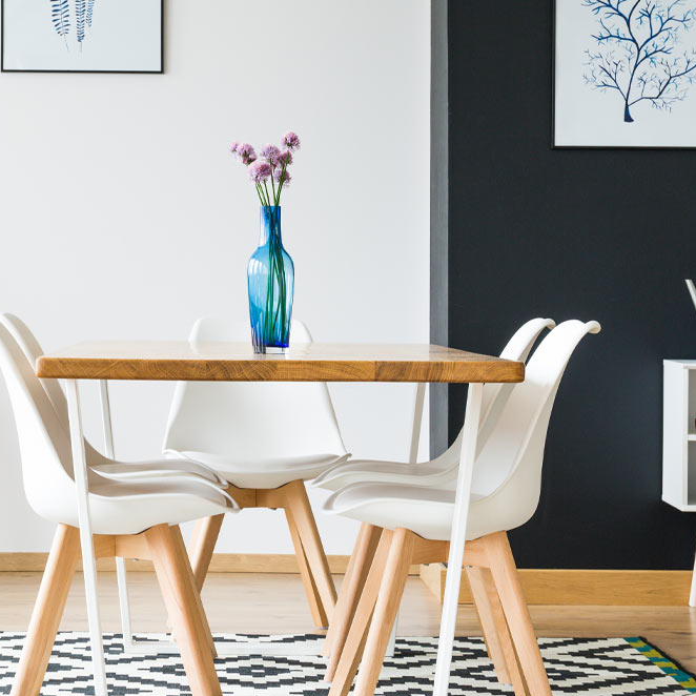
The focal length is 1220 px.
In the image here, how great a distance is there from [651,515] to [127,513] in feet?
6.44

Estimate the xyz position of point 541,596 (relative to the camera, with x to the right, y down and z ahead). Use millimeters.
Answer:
(565, 726, 3625)

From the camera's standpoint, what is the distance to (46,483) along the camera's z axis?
2244 millimetres

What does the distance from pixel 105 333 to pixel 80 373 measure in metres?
1.99

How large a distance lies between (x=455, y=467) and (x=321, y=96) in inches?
67.5

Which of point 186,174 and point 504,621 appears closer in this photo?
point 504,621

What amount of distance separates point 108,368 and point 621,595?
2.10m

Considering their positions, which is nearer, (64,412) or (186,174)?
(64,412)

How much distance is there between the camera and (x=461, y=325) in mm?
3624

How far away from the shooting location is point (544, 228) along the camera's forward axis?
3.62 m

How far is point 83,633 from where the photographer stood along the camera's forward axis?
3.10m

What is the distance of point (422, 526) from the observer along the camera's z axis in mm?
2252

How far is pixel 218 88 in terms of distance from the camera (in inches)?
158

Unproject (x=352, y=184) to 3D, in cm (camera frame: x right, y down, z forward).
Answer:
(2, -54, 406)

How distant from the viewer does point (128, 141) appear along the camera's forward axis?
13.1 ft

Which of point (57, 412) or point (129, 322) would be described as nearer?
point (57, 412)

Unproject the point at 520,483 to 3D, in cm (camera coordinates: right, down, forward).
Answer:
(32, 25, 231)

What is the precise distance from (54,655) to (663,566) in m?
1.81

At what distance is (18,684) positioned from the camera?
2.29m

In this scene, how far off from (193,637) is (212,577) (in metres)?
1.68

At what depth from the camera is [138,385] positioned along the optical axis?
3.99 meters
